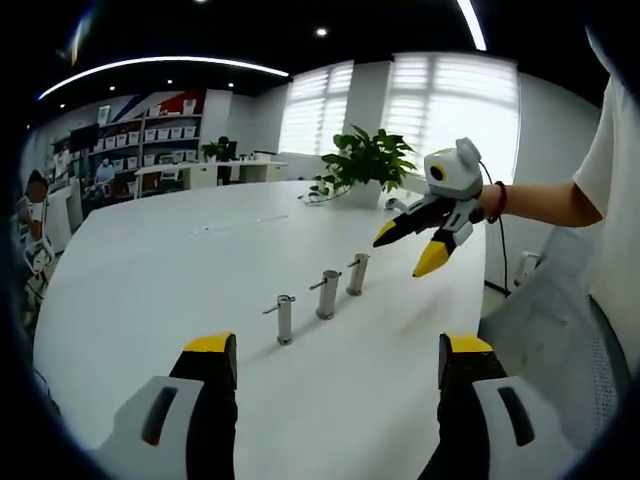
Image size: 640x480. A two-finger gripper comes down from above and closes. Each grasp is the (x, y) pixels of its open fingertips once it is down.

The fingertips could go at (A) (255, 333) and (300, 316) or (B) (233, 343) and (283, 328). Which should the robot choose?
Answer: A

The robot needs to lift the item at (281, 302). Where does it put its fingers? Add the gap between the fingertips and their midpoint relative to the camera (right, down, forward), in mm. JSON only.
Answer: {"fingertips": [[268, 348], [294, 305]], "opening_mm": 69, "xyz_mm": [-53, 83, 200]}

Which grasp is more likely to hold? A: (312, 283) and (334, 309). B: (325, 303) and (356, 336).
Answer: A

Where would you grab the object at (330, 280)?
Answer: [[314, 281], [341, 310]]

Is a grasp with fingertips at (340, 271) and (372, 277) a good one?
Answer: Yes

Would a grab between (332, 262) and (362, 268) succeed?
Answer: No

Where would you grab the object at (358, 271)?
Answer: [[344, 272], [368, 274]]

